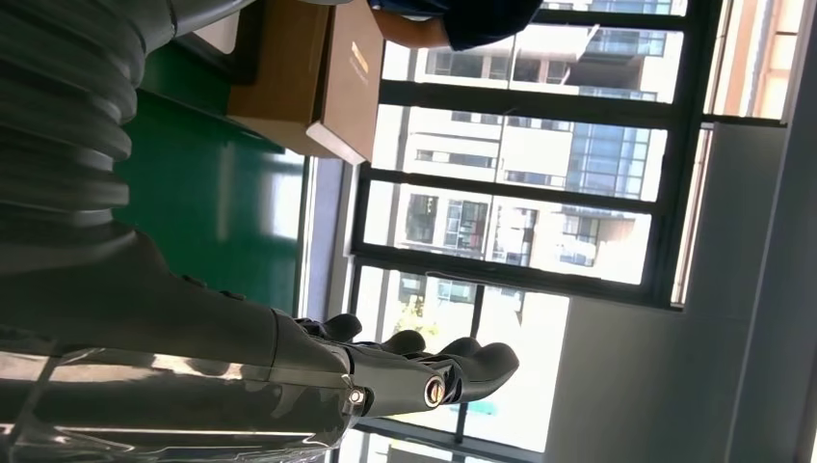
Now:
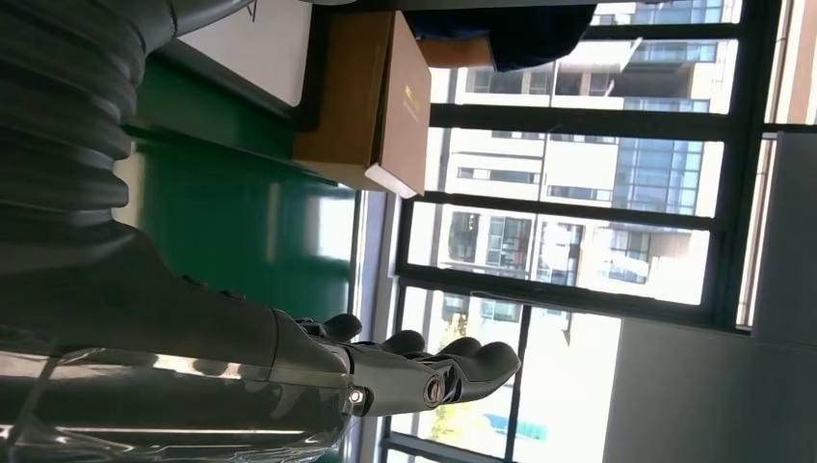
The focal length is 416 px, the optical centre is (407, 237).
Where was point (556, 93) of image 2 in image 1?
[514, 78]
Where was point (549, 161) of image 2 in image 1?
[506, 146]
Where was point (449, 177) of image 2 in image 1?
[407, 158]
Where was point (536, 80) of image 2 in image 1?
[496, 65]
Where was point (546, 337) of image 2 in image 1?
[499, 317]
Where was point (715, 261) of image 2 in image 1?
[655, 244]
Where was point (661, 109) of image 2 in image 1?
[612, 97]
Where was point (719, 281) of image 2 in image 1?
[659, 263]
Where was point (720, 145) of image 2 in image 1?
[663, 133]
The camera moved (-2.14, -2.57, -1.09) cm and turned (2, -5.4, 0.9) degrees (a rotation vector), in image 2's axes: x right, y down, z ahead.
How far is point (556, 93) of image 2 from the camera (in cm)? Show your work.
Same point in image 1: (514, 78)
Lens distortion: small
Without the rotation = (514, 78) rotated by (-2, 5.4, -0.9) degrees = (553, 88)
Parallax in y = 88 − 93 = -5 px, too small to triangulate
Depth ≈ 208.7 cm
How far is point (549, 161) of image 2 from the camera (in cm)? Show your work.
Same point in image 1: (506, 146)
Lens distortion: small
Without the rotation = (506, 146) rotated by (-2, 5.4, -0.9) degrees = (546, 157)
Parallax in y = 157 − 161 = -4 px, too small to triangulate
Depth ≈ 207.9 cm
